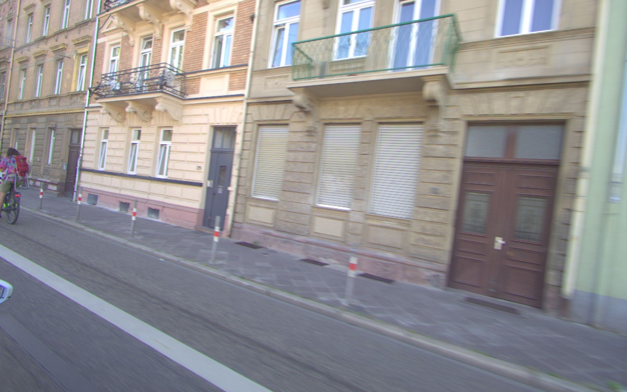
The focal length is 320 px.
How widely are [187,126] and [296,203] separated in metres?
5.32

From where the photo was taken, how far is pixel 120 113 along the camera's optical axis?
13.1 meters

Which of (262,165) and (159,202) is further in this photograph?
(159,202)

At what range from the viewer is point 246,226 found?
9462mm

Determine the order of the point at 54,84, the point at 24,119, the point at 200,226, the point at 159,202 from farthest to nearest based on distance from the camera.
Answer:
the point at 24,119
the point at 54,84
the point at 159,202
the point at 200,226

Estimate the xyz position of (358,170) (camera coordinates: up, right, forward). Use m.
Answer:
(0.80, 1.05, 7.75)

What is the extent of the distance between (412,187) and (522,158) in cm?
214

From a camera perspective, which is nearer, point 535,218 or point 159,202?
point 535,218

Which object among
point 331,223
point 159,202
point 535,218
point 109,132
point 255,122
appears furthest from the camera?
point 109,132

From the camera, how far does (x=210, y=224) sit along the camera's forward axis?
10587mm

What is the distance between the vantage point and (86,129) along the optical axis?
14946 millimetres

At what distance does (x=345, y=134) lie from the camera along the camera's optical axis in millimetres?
8245

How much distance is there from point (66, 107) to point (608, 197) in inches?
828

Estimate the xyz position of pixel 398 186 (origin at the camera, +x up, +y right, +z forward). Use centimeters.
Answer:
(40, 193, 746)

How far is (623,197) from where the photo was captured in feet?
17.3

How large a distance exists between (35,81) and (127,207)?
41.5 ft

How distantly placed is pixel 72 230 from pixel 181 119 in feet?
15.9

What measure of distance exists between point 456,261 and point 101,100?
44.4 ft

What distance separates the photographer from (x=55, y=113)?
1663 cm

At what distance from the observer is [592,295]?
17.7 ft

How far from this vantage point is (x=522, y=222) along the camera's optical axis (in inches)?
241

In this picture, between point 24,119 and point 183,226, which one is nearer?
point 183,226

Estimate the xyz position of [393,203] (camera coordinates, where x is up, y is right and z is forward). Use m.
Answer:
(0.03, 1.84, 7.48)
